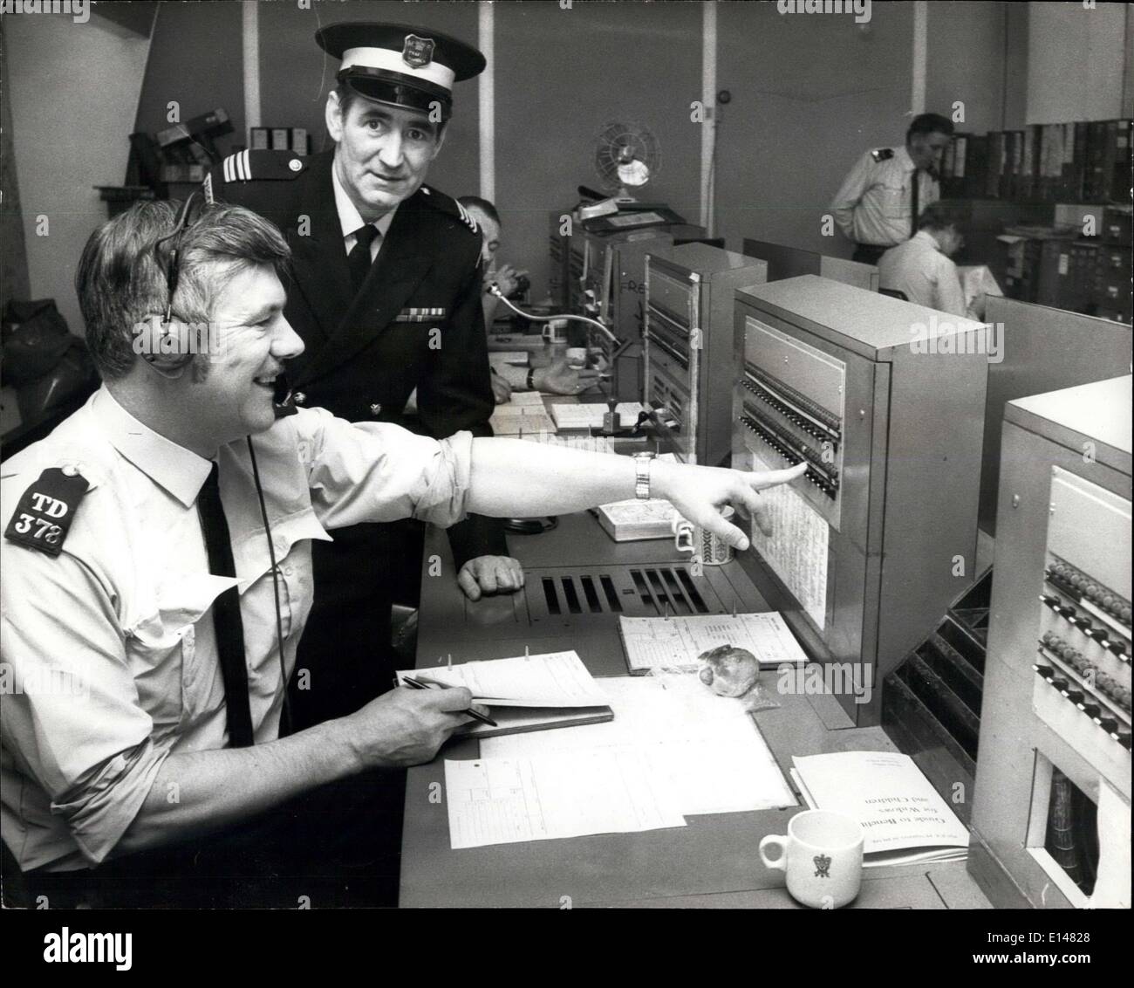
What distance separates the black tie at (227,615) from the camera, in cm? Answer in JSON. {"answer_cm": 151.7}
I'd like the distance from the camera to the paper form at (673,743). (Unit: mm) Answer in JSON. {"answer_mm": 1502}
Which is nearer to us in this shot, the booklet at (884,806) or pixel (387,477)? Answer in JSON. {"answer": "booklet at (884,806)"}
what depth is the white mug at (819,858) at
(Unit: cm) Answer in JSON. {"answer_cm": 126.3}
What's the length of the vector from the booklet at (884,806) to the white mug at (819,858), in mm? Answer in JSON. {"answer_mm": 155}
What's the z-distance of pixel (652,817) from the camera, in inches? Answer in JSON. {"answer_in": 54.8}
